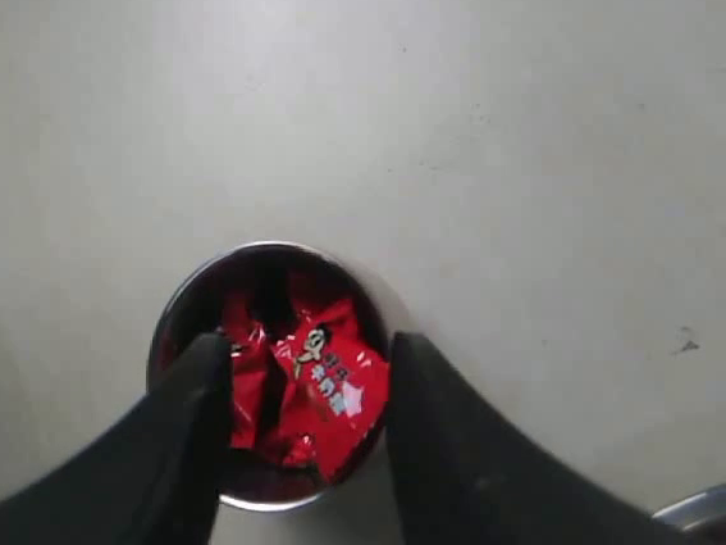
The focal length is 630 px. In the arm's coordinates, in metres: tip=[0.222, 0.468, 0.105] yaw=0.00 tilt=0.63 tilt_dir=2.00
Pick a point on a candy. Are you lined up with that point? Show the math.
Candy: at (332, 395)
Where the gripper would land if lowered vertically: (361, 369)
Gap right in the picture ≈ -0.008 m
Gap up in the picture ≈ -0.007 m
Picture right, in the arm's axes = (cos(yaw), sin(yaw)) = (cos(0.00), sin(0.00)) = (1.000, 0.000)
Picture up, in the arm's axes = (-sin(yaw), cos(yaw)) = (0.000, 1.000)
Move = gap right × picture right + gap up × picture up = -0.008 × (1.000, 0.000) + (-0.007) × (0.000, 1.000) = (-0.008, -0.007) m
New position = tip + move = (0.222, 0.468) + (-0.008, -0.007) = (0.214, 0.461) m
Distance to move = √((-0.008)² + (-0.007)²) = 0.011 m
Lined up (within 0.02 m)? 0.011 < 0.02, so yes
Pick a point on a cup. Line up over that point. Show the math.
Cup: at (266, 249)
Where the gripper would land if lowered vertically: (361, 369)
Gap right in the picture ≈ -0.025 m
Gap up in the picture ≈ 0.031 m
Picture right, in the arm's axes = (cos(yaw), sin(yaw)) = (cos(0.00), sin(0.00)) = (1.000, 0.000)
Picture up, in the arm's axes = (-sin(yaw), cos(yaw)) = (0.000, 1.000)
Move = gap right × picture right + gap up × picture up = -0.025 × (1.000, 0.000) + 0.031 × (0.000, 1.000) = (-0.025, 0.031) m
New position = tip + move = (0.222, 0.468) + (-0.025, 0.031) = (0.197, 0.499) m
Distance to move = √((-0.025)² + 0.031²) = 0.040 m
Lined up already (within 0.02 m)? 0.040 ≥ 0.02, so no
